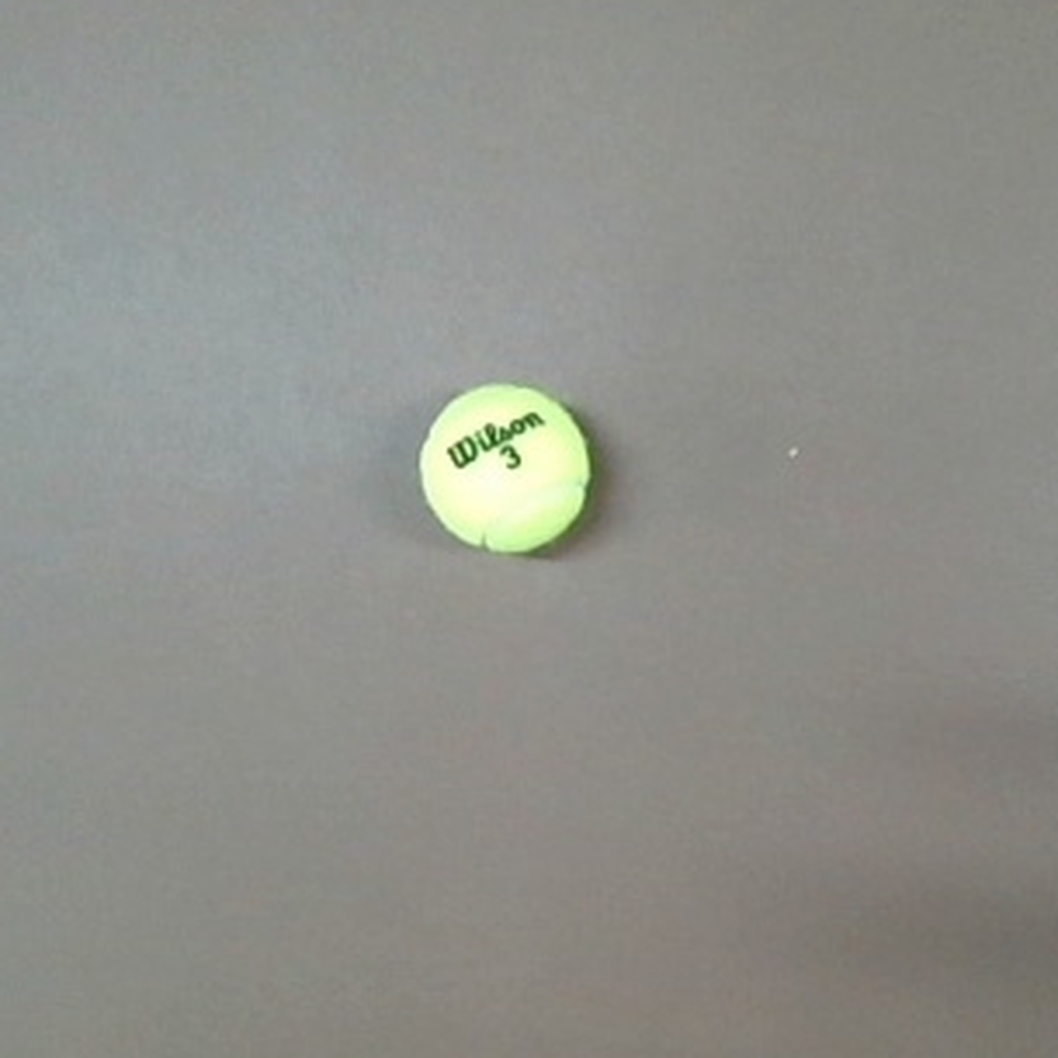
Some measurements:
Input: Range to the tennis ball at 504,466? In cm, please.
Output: ~53.6 cm
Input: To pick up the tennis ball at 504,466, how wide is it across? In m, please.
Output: ~0.067 m
